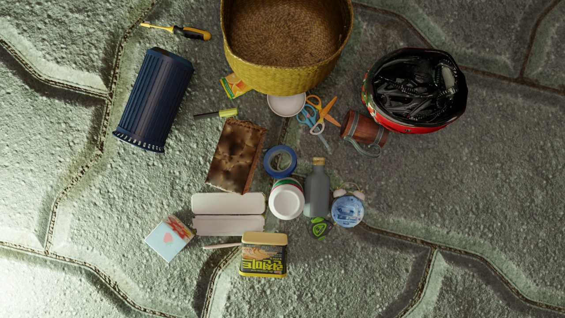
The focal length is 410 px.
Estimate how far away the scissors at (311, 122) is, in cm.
111.5
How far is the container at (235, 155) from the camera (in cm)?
107.9
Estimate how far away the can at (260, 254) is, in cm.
111.2
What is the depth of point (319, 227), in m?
1.113
